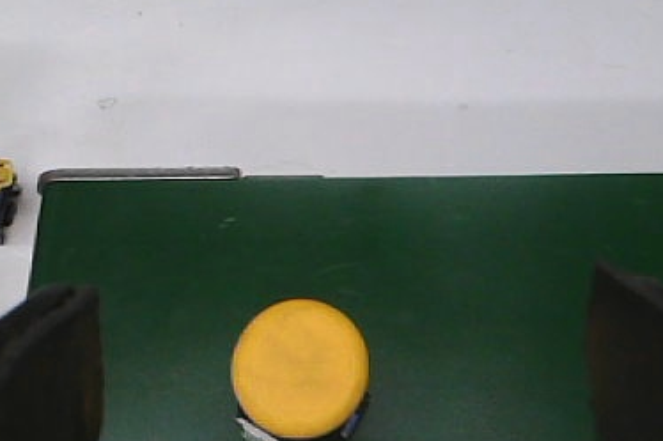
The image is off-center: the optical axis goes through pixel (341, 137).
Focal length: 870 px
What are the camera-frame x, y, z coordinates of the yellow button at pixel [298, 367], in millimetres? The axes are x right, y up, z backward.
(-12, -66, -248)
